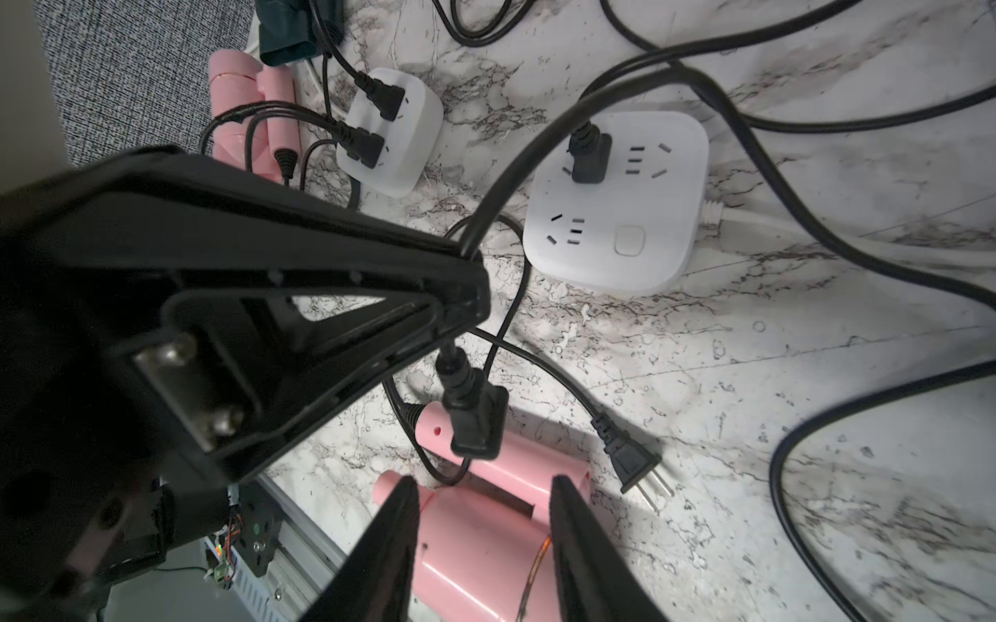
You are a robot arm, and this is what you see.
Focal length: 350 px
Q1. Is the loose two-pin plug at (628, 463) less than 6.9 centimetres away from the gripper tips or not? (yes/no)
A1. No.

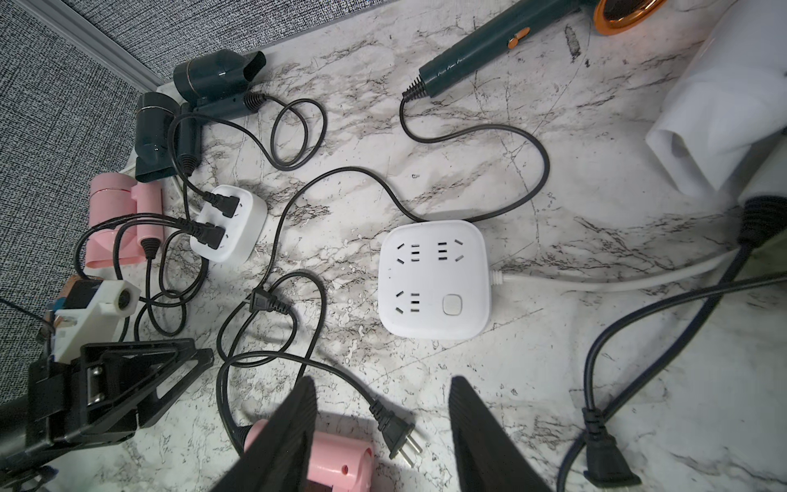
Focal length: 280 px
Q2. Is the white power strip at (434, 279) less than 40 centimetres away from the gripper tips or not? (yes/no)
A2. Yes.

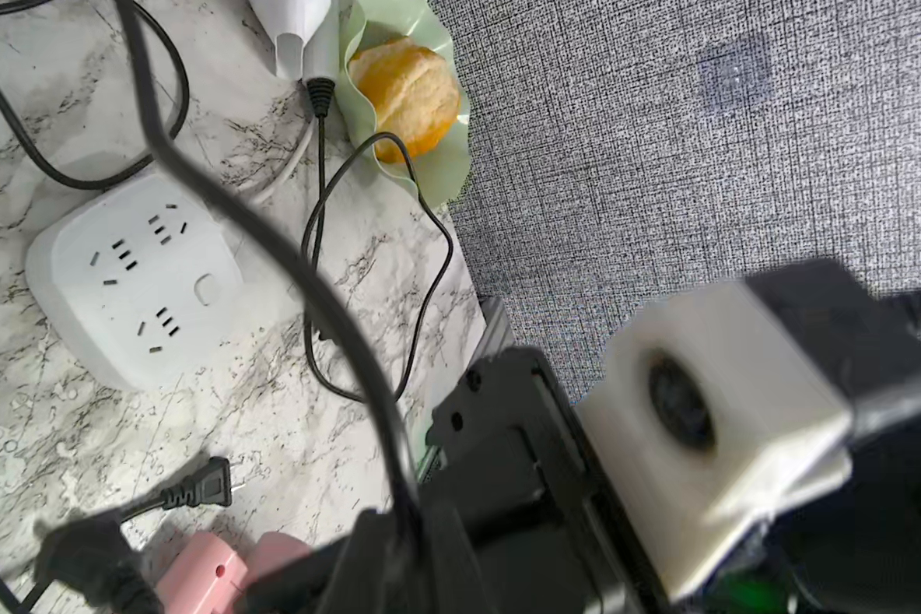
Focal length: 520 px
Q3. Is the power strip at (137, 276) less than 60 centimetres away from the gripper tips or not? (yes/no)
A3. Yes.

